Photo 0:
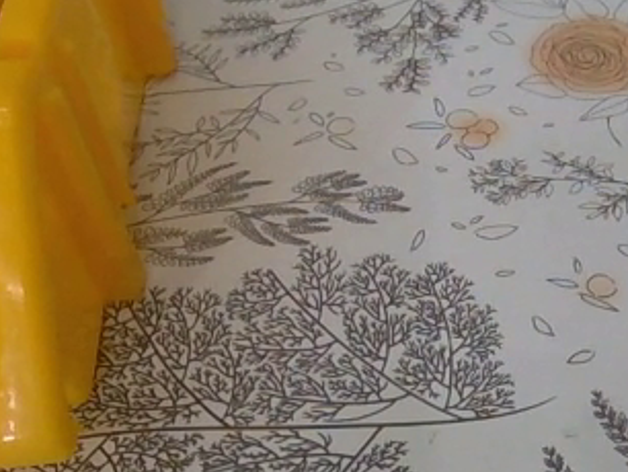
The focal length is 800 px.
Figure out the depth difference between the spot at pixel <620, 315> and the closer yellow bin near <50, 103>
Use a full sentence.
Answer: The depth gap between the yellow bin near <50, 103> and the farther spot at pixel <620, 315> is 1 inch.
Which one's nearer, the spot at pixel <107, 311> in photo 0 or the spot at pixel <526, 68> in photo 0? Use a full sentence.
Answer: Looking at the spot at pixel <107, 311> in photo 0 and the spot at pixel <526, 68> in photo 0, the camera sits closer to the spot at pixel <107, 311> in photo 0.
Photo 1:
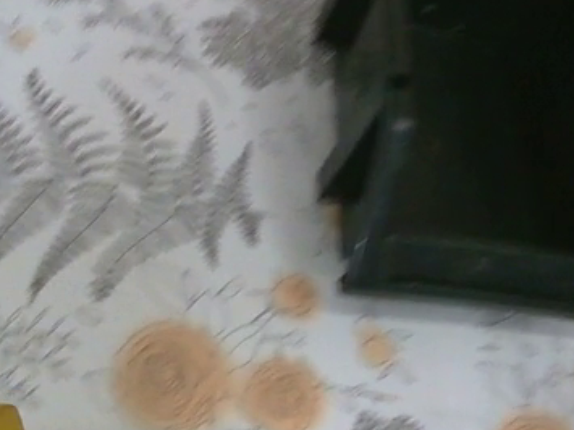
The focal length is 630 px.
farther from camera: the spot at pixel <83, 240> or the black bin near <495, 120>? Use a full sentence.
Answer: Depth comparison of the spot at pixel <83, 240> and the black bin near <495, 120>: the farther is the black bin near <495, 120>.
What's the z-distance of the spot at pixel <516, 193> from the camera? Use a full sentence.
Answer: The picture puts the spot at pixel <516, 193> at a depth of 12 inches.
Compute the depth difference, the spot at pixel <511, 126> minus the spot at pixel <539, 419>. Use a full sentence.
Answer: Along the optical axis, the spot at pixel <511, 126> is offset behind the spot at pixel <539, 419> by 3 inches.
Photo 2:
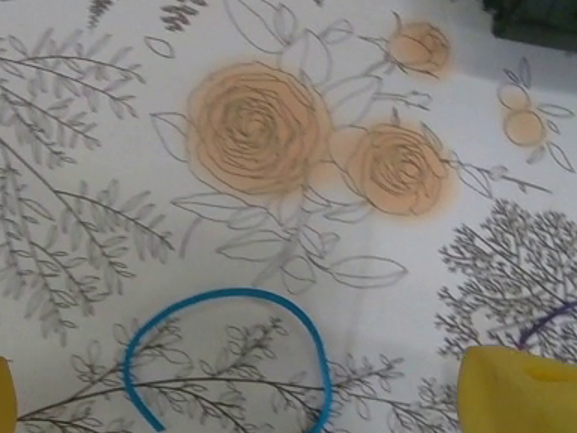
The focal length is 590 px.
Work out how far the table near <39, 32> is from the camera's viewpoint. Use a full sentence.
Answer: The range from the camera to the table near <39, 32> is 6 inches.
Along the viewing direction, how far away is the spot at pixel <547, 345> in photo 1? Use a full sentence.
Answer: The spot at pixel <547, 345> in photo 1 is at a depth of 11 inches.
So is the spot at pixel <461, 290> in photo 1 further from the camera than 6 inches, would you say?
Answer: Yes.
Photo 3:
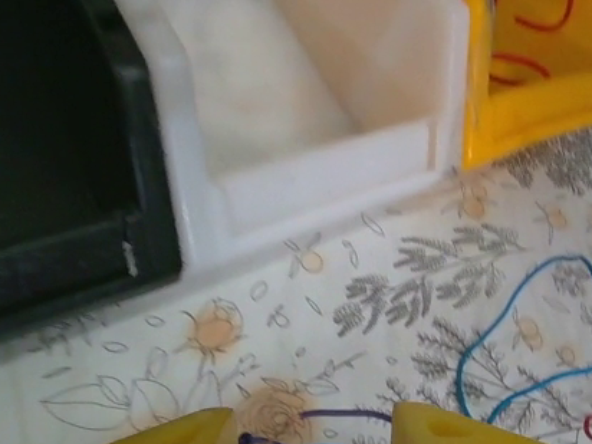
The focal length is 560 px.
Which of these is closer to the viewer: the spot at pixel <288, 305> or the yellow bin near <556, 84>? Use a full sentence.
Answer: The nearer to the camera, of the spot at pixel <288, 305> and the yellow bin near <556, 84>, is the spot at pixel <288, 305>.
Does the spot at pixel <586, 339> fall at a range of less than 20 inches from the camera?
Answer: Yes.
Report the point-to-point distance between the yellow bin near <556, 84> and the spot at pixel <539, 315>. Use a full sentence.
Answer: Measured point to point, the yellow bin near <556, 84> and the spot at pixel <539, 315> are 4 inches apart.
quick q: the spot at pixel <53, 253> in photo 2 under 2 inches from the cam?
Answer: No.
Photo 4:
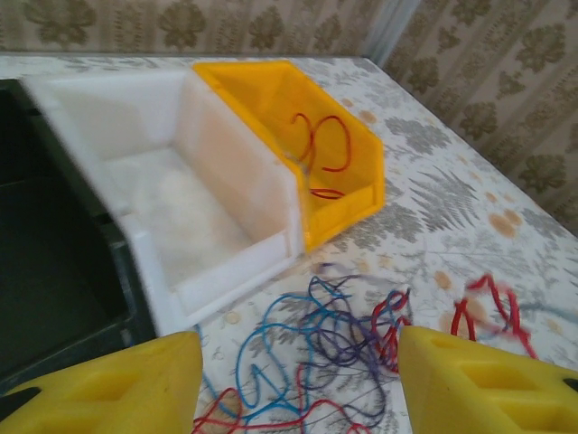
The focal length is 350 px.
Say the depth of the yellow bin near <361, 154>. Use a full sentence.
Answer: The z-distance from the camera to the yellow bin near <361, 154> is 13 inches.
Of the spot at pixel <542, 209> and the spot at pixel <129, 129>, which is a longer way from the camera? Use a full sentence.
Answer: Of the spot at pixel <542, 209> and the spot at pixel <129, 129>, the camera is farther from the spot at pixel <542, 209>.
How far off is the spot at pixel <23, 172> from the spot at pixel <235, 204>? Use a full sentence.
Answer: Measured point to point, the spot at pixel <235, 204> and the spot at pixel <23, 172> are 6 inches apart.
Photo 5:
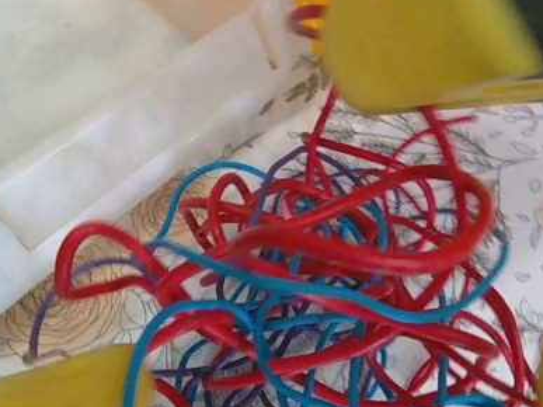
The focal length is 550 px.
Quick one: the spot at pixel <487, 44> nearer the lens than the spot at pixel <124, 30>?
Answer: Yes.
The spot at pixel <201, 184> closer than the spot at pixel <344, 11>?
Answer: No.
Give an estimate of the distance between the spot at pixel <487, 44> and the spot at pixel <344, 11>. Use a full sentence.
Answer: As the crow flies, the spot at pixel <487, 44> to the spot at pixel <344, 11> is 1 inch.
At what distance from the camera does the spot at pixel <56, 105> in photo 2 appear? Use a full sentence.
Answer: Along the camera's viewing axis, the spot at pixel <56, 105> in photo 2 is 6 inches out.
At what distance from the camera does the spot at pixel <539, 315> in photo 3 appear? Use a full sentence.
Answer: From the lens, the spot at pixel <539, 315> in photo 3 is about 10 inches away.
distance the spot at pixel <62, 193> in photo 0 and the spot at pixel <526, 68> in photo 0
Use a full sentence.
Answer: The actual distance between the spot at pixel <62, 193> in photo 0 and the spot at pixel <526, 68> in photo 0 is close to 6 inches.
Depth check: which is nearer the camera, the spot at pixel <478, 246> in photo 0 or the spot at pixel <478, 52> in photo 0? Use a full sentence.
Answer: Of the spot at pixel <478, 246> in photo 0 and the spot at pixel <478, 52> in photo 0, the camera is closer to the spot at pixel <478, 246> in photo 0.
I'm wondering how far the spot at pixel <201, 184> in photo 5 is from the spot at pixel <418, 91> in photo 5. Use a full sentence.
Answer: Measured in 3D, the distance from the spot at pixel <418, 91> in photo 5 to the spot at pixel <201, 184> in photo 5 is 5 inches.
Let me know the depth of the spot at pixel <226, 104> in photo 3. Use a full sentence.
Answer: Relative to the camera, the spot at pixel <226, 104> in photo 3 sits at a depth of 10 inches.
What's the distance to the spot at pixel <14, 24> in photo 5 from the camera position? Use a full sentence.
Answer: Measured from the camera, the spot at pixel <14, 24> in photo 5 is 8 inches away.
